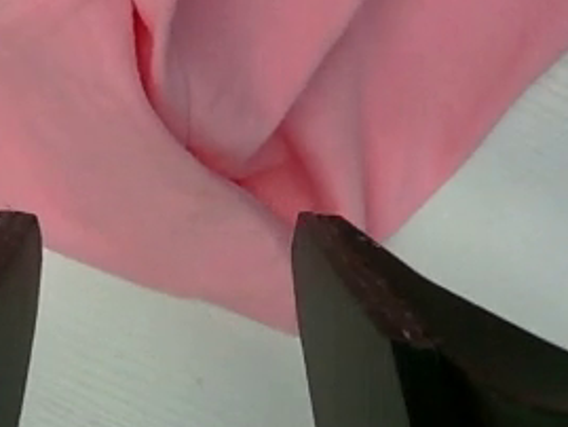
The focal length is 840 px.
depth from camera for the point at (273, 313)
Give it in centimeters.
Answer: 26.5 centimeters or so.
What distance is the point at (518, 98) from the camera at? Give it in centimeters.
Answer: I'd say 26.4 centimeters.
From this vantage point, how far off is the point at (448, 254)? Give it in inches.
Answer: The camera is 11.0 inches from the point at (448, 254).
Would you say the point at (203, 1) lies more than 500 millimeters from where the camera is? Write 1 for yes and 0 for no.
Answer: 0
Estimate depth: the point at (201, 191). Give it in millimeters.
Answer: Somewhere near 217 millimeters.
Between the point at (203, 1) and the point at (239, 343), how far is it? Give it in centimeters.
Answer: Best guess: 12.3 centimeters.
